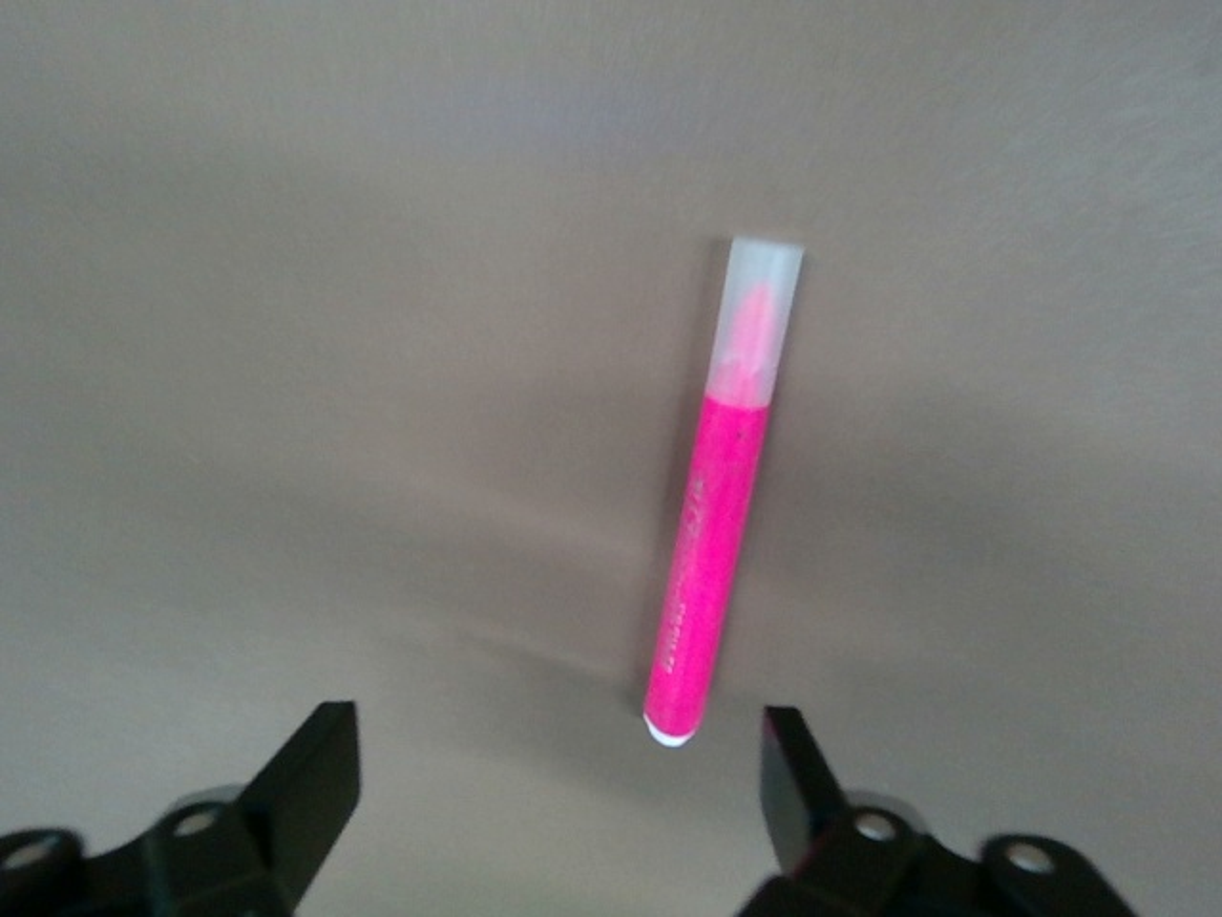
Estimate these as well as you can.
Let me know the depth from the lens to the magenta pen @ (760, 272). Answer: About 16.0 cm
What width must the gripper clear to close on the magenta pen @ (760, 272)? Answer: About 1.5 cm
